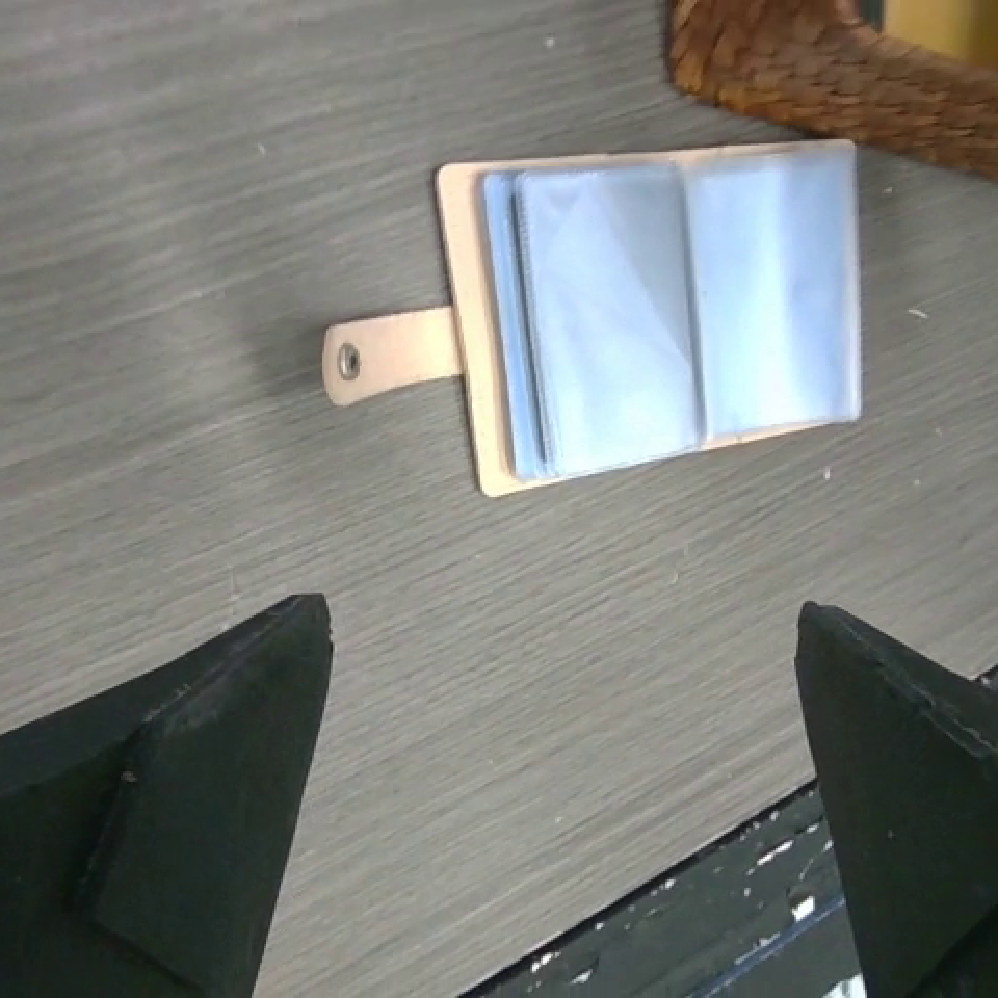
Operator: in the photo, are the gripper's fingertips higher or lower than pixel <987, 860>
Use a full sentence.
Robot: In the photo, the gripper's fingertips appear higher than pixel <987, 860>.
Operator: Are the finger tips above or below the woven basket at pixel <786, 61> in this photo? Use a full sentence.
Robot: The finger tips appear below the woven basket at pixel <786, 61> in the photo.
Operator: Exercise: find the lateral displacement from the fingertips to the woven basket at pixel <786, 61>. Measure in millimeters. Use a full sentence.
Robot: To line the gripper up with the woven basket at pixel <786, 61>, it needs to move 67 millimeters right.
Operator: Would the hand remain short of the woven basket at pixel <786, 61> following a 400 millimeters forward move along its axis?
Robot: no
